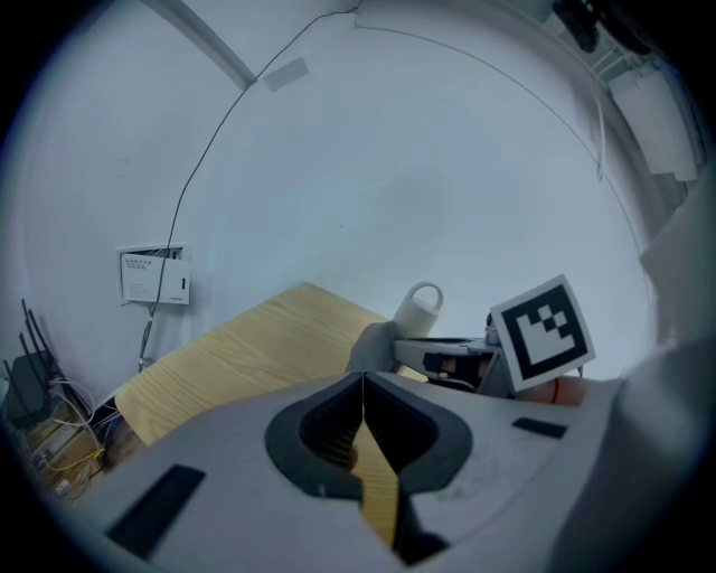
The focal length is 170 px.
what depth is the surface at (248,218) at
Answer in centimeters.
It's roughly 60.6 centimeters from the lens.
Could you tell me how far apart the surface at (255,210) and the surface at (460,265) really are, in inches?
Looks like 32.8 inches.
